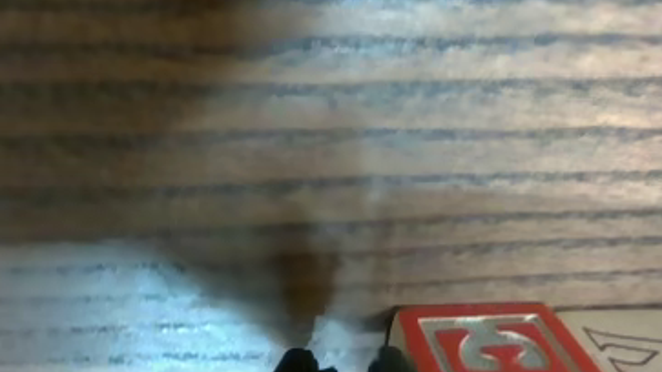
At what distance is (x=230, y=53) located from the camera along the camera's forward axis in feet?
0.258

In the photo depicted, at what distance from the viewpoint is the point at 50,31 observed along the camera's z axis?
0.240 feet

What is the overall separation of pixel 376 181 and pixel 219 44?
0.103 ft

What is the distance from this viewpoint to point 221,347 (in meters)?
0.101

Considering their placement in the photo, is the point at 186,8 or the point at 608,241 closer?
the point at 186,8

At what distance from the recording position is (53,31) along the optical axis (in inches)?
2.89

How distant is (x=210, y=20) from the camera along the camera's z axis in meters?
0.076

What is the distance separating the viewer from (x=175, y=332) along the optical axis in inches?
3.85

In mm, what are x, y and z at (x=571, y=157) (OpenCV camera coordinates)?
(39, -5, 96)

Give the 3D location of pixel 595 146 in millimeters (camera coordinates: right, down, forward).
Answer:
(43, -6, 96)

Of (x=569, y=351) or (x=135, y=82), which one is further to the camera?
(x=569, y=351)

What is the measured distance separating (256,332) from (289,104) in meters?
0.041

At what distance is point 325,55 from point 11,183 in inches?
1.84

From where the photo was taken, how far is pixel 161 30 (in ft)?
0.248

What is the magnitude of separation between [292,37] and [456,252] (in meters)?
0.046

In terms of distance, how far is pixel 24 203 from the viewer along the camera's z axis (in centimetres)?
8.3

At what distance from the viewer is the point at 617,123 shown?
0.095 meters

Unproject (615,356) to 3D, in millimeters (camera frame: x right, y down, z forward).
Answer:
(48, 29, 101)
